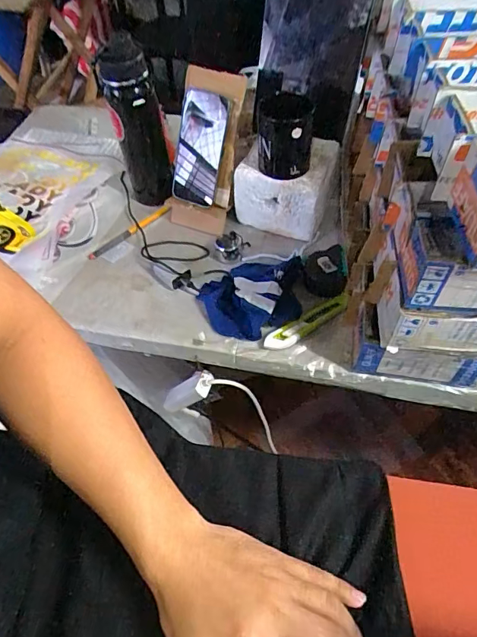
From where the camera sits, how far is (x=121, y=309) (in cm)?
68.1

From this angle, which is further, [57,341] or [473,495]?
[473,495]

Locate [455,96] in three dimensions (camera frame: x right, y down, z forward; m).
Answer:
(0.205, -0.210, 0.418)

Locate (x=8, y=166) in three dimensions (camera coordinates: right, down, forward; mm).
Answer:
(-455, -300, 876)

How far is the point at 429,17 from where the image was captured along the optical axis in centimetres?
52.6

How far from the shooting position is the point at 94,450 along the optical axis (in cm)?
32.2

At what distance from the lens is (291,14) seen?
2.294 ft

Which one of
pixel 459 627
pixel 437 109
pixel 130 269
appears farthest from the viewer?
pixel 130 269

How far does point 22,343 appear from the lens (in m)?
0.319

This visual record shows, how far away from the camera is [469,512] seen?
36.8 centimetres

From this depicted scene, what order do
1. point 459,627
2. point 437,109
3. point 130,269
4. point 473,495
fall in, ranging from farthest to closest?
point 130,269
point 437,109
point 473,495
point 459,627

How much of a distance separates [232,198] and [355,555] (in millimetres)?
592

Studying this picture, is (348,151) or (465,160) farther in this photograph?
(348,151)

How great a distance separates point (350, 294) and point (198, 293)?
0.234 metres

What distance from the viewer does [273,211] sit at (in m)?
0.748

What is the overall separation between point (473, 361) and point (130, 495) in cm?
42.5

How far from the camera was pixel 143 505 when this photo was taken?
32.0cm

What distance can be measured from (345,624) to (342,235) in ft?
1.911

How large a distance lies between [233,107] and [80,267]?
0.368 meters

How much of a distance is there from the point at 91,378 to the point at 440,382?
0.449m

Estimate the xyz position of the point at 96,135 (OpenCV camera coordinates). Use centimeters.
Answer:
(-32.3, -41.7, 100.9)

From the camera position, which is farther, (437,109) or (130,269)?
(130,269)

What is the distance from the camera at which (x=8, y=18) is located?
1.760 metres
